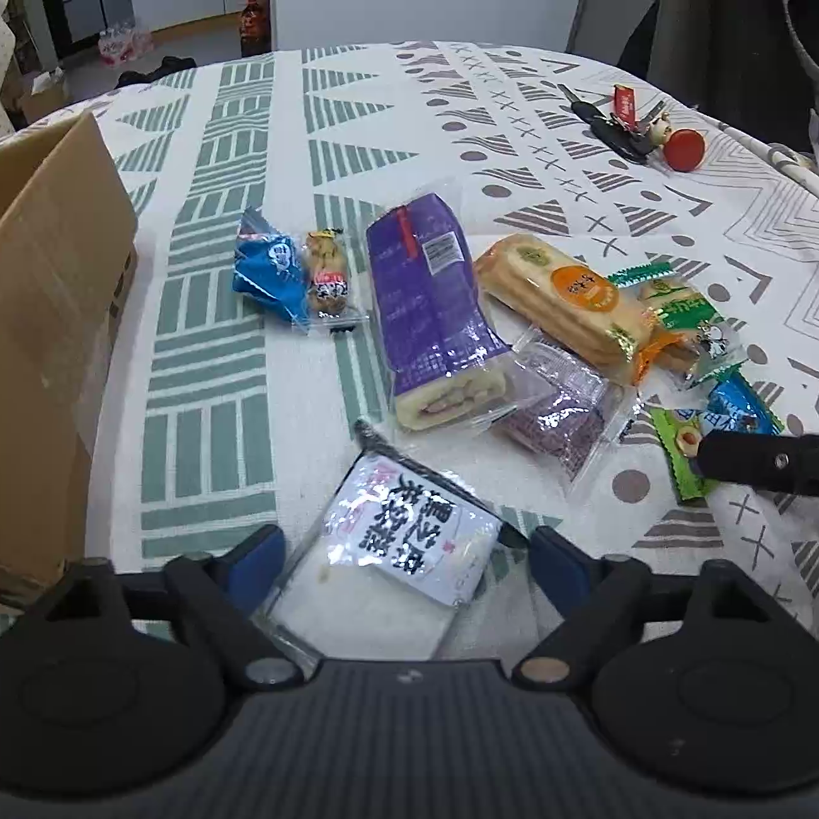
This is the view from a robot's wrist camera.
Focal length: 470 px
[request] Listing them left to right as the camera sees them, which should I name first, the long purple pack @ 433,325 or the red tag @ 622,95?
[reply] the long purple pack
[request] Would the blue packet @ 269,274 need a longer hook than the red tag @ 622,95 to pull it in to the camera?
[reply] no
[request] Drawing a vertical line through the red tag @ 622,95, how many of the long purple pack @ 433,325 and the red tag @ 622,95 lie strictly to its right in the picture: one or none?
[reply] none
[request] With the camera turning rightward, would whatever is at the centre of the current view leave the shot earlier or later than the blue packet @ 269,274?
[reply] later
